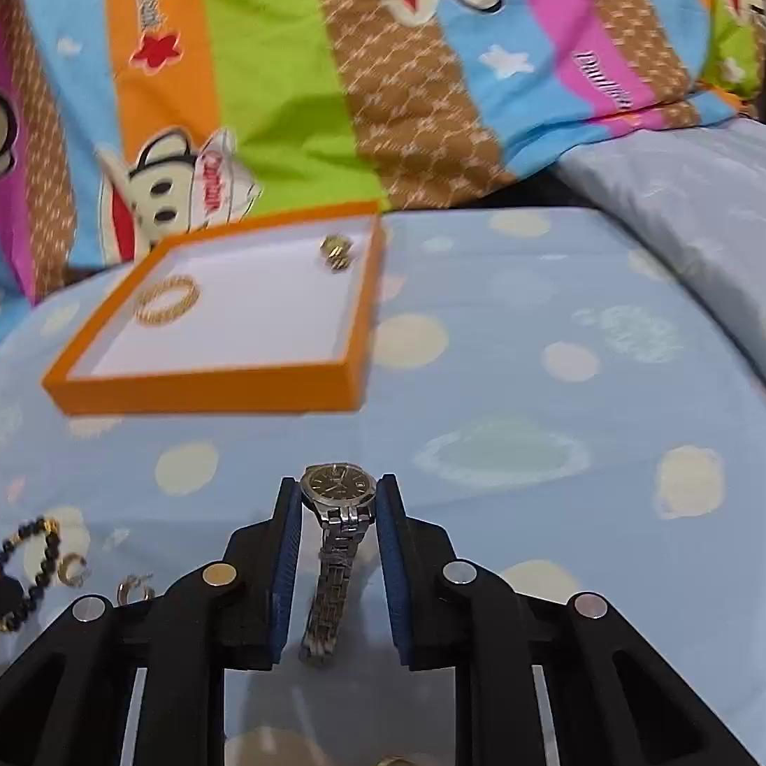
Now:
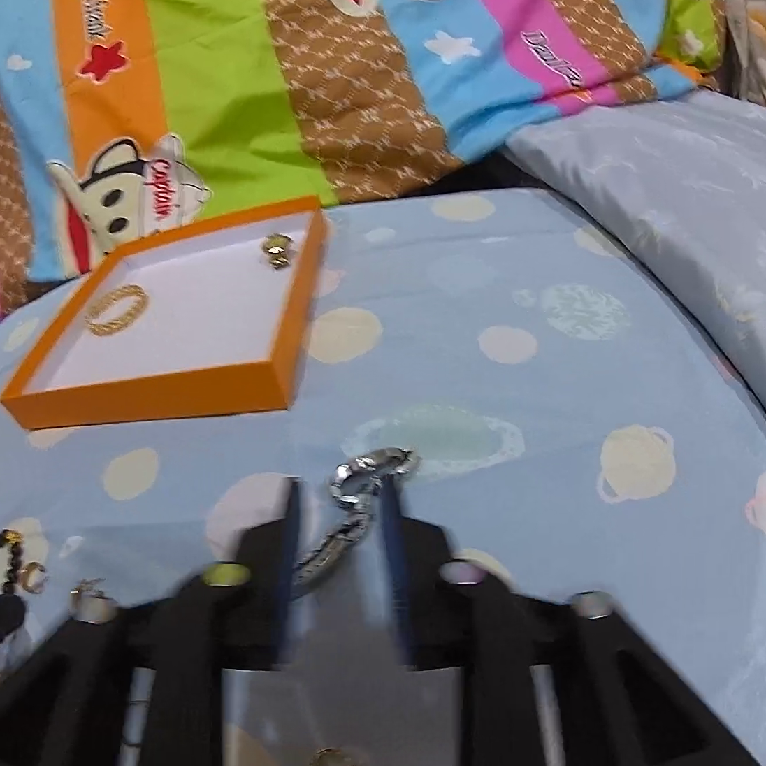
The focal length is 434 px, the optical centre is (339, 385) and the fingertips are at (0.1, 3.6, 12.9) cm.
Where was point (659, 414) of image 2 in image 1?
[709, 436]
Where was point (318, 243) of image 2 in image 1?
[379, 248]
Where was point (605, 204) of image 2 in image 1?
[658, 229]
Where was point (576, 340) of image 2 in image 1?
[634, 360]
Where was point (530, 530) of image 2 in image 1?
[590, 542]
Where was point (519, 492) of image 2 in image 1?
[581, 505]
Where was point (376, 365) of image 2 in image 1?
[442, 373]
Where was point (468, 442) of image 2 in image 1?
[533, 455]
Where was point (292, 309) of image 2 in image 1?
[360, 312]
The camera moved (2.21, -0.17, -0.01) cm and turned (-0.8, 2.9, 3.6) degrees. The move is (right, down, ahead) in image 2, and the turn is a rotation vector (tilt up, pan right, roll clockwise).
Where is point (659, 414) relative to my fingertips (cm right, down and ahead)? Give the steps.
In image 1: (709, 436)
Lens distortion: too large to triangulate
Depth by eye ≈ 15.5 cm
Right of the camera ≈ 14.3 cm
Down from the camera ≈ 1.3 cm
From the fingertips = (right, down, depth) - fingertips = (14.3, 1.3, 15.5) - (0.1, 3.6, 12.9) = (14.2, -2.3, 2.6) cm
If I closed now, would that point be between the fingertips? no
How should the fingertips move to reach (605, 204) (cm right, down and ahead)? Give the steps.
In image 1: (658, 229)
Lens distortion: too large to triangulate
Depth by eye ≈ 24.1 cm
Right of the camera ≈ 18.5 cm
Down from the camera ≈ -12.6 cm
From the fingertips = (right, down, depth) - fingertips = (18.5, -12.6, 24.1) - (0.1, 3.6, 12.9) = (18.4, -16.2, 11.2) cm
If I closed now, would that point be between the fingertips? no
